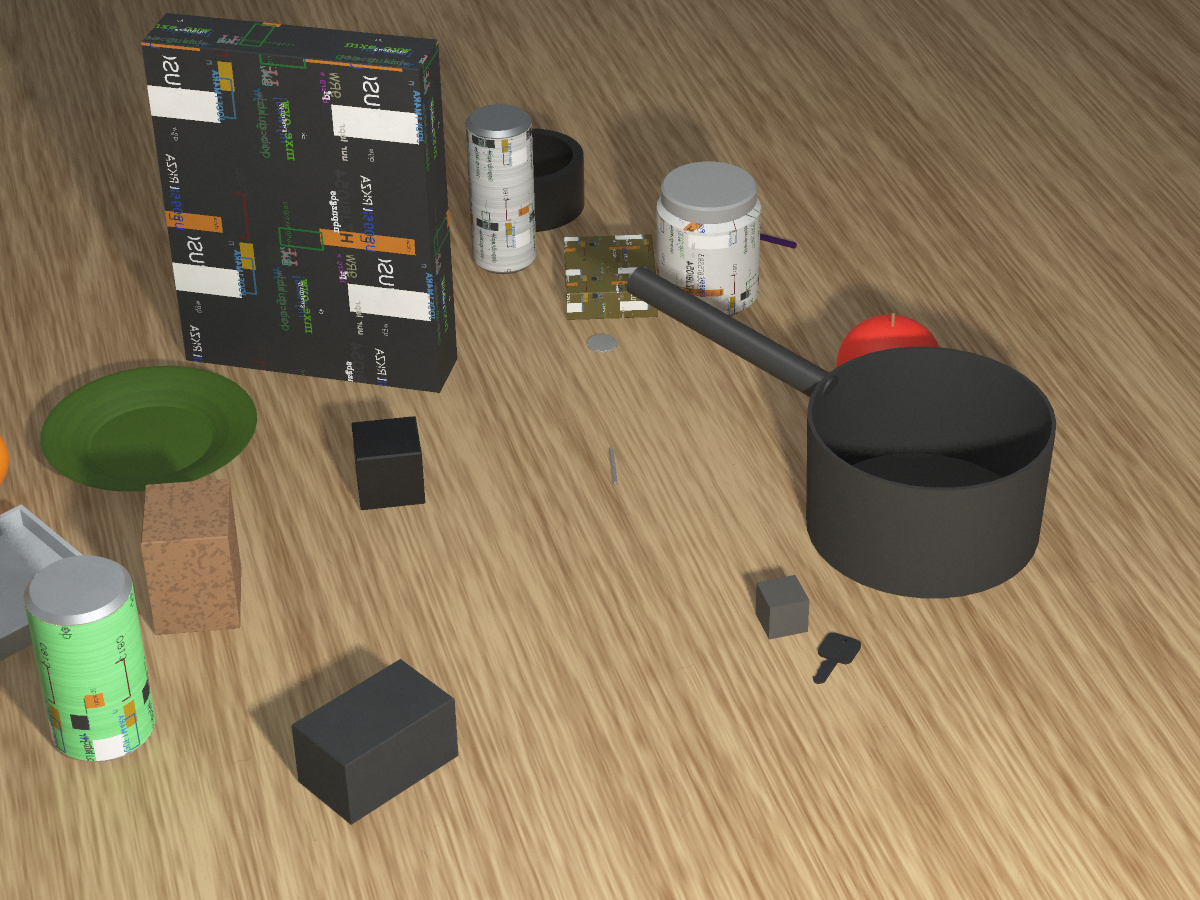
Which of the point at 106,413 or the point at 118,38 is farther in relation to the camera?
the point at 118,38

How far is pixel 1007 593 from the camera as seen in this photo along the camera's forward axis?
1.64 meters

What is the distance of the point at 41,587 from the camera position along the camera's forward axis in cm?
147.2

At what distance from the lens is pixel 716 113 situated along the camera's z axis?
2.20 metres

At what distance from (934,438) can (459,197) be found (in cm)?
53.4

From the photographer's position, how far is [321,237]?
178.4 centimetres

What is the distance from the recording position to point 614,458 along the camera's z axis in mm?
1771

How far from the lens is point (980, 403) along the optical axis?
172.5 cm

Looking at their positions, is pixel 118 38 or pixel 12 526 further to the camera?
pixel 118 38

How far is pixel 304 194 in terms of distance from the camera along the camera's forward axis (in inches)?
69.49

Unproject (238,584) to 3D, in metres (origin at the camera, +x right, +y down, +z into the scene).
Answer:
(-0.247, 0.092, 1.638)

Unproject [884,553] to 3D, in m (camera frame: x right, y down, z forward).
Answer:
(0.193, 0.070, 1.625)

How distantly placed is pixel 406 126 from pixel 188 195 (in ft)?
0.63

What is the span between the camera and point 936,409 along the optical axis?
174.3cm

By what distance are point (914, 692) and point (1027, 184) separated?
673 millimetres

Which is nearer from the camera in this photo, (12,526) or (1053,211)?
(12,526)

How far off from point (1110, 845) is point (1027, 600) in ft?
0.76
